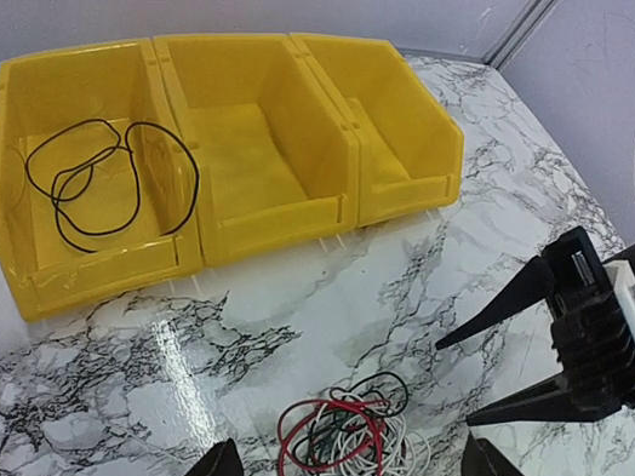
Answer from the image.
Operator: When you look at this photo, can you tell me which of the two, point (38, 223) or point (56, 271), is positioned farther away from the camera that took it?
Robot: Point (38, 223)
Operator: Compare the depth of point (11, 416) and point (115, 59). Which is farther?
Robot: Point (115, 59)
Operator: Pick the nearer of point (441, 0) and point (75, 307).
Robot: Point (75, 307)
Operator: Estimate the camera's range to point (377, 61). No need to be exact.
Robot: Roughly 39 cm
